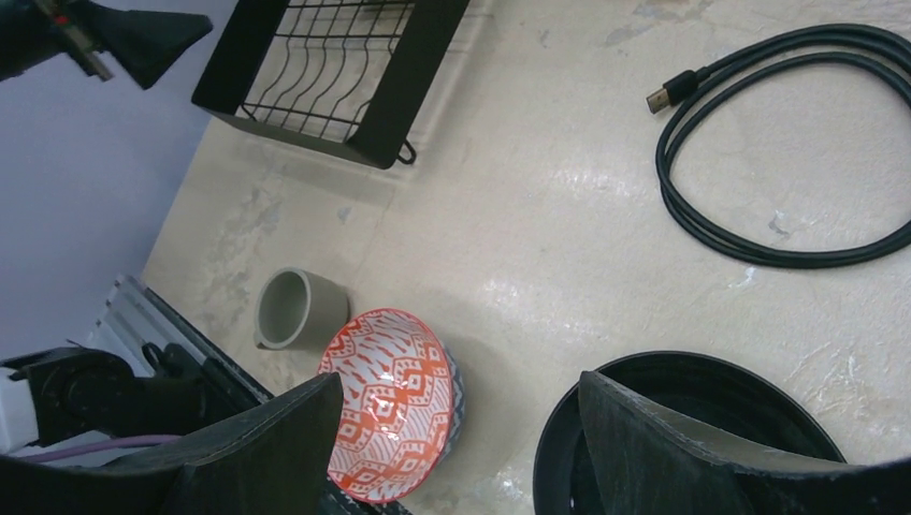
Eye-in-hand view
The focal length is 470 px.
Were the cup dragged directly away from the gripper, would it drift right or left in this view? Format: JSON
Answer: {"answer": "left"}
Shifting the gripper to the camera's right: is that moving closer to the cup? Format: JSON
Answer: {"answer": "no"}
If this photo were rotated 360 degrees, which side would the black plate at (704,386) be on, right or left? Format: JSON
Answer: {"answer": "right"}
